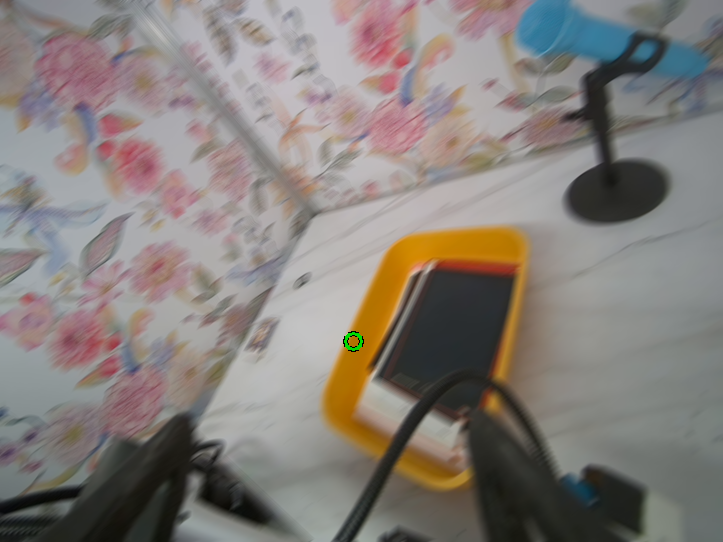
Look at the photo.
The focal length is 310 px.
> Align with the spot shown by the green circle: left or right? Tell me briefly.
Right!
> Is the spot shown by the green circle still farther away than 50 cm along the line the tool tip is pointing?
No
